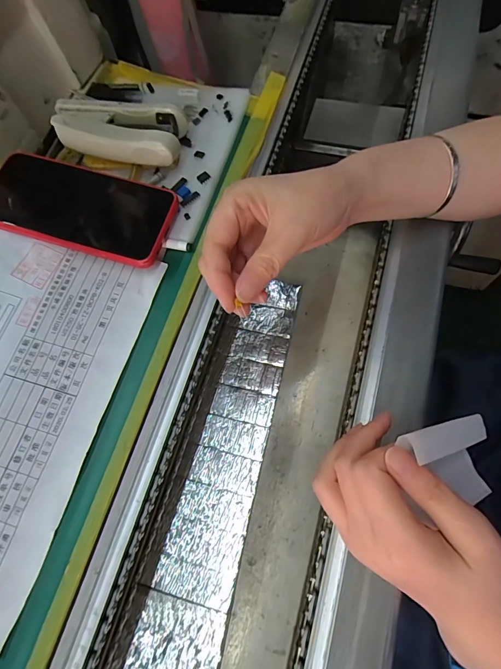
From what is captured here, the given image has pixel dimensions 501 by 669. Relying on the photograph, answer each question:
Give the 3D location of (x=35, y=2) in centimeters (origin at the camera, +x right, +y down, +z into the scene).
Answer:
(-23.4, -36.1, 39.4)

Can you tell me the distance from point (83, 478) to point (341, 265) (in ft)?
1.127

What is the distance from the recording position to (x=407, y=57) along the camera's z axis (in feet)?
1.551

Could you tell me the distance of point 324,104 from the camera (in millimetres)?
530

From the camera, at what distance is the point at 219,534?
336 millimetres

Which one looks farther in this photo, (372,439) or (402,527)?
(372,439)

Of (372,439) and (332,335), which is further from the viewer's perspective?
(332,335)

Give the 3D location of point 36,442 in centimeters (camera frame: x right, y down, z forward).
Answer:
(-16.0, 8.1, 27.1)

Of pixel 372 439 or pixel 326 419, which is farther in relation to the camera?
pixel 326 419

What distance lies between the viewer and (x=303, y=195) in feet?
0.703

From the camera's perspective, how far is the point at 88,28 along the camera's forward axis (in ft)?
1.540

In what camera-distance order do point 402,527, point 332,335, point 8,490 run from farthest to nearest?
point 332,335, point 8,490, point 402,527

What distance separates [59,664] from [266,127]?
0.459m

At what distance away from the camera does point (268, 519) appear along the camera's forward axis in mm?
344

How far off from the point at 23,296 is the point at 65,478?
152 mm

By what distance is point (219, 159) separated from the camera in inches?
13.48

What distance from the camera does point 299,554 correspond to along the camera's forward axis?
1.077 ft

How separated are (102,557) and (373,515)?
182 millimetres

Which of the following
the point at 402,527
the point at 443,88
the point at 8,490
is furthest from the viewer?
the point at 443,88

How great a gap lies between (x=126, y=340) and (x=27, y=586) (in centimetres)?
17.6

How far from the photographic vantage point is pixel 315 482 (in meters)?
0.213

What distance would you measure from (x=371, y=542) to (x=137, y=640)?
10.13 inches

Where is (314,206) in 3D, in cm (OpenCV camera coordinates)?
(3.8, -7.6, 21.4)
